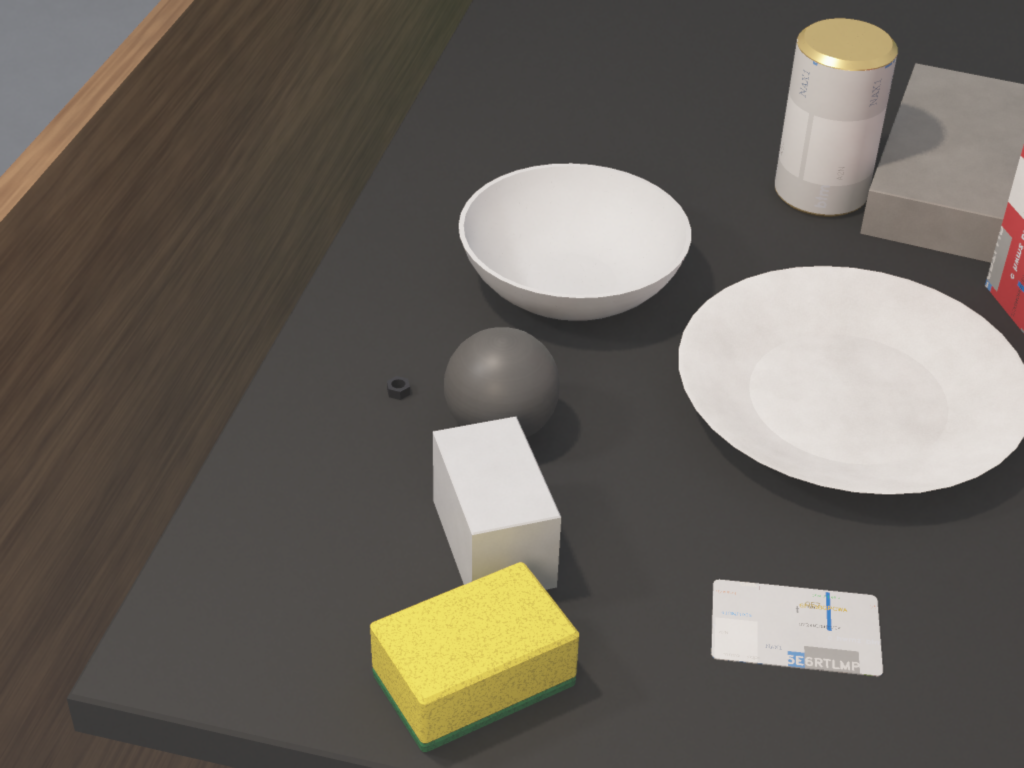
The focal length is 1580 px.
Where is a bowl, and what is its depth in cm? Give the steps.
Position in the image: (574, 239)
Endpoints: (462, 242), (689, 242)
Span in the image = 689 - 462 = 227 px
Physical span ~ 14.4 cm
Distance from the camera = focal length * physical span / span in the image = 1580 * 14.4 / 227 = 100.2 cm
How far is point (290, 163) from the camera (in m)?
1.24
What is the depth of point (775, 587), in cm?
83.7
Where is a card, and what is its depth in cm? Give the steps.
Position in the image: (796, 628)
Endpoints: (712, 619), (879, 636)
Span in the image = sqrt((879 - 712)**2 + (636 - 619)**2) = 168 px
Physical span ~ 8.5 cm
Distance from the camera = focal length * physical span / span in the image = 1580 * 8.5 / 168 = 79.9 cm
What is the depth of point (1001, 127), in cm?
112.8
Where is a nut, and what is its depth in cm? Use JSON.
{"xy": [398, 387], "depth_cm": 95.3}
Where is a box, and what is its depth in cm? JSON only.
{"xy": [495, 501], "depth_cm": 80.5}
